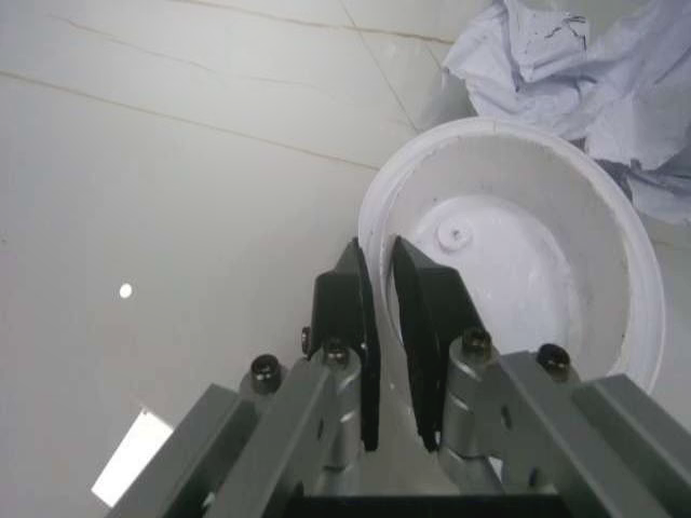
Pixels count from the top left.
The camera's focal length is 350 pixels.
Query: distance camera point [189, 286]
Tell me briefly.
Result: 13.1 centimetres, roughly.
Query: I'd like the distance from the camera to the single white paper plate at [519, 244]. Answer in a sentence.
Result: The camera is 15.4 centimetres from the single white paper plate at [519, 244].
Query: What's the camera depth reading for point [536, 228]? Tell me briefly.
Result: Close to 15.6 centimetres.
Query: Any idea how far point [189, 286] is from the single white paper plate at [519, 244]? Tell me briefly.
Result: 13.9 centimetres or so.
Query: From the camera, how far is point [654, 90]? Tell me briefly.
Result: Depth: 15.2 centimetres.
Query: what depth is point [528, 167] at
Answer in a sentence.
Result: That's 15.1 centimetres.
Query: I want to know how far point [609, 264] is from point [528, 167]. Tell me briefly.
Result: About 4.2 centimetres, straight-line.
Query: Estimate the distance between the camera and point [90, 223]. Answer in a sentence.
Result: It's roughly 14.1 centimetres from the lens.
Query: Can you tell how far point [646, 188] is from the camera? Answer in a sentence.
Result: It's about 14.4 centimetres away.
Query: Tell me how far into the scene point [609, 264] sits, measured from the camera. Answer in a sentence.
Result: I'd say 13.4 centimetres.
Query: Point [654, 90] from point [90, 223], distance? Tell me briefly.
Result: Somewhere around 24.4 centimetres.
